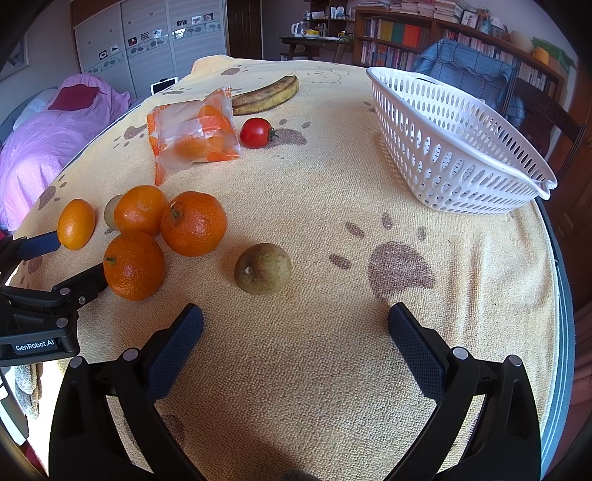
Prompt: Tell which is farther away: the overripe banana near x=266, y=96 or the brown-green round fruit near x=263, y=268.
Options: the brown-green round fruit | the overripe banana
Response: the overripe banana

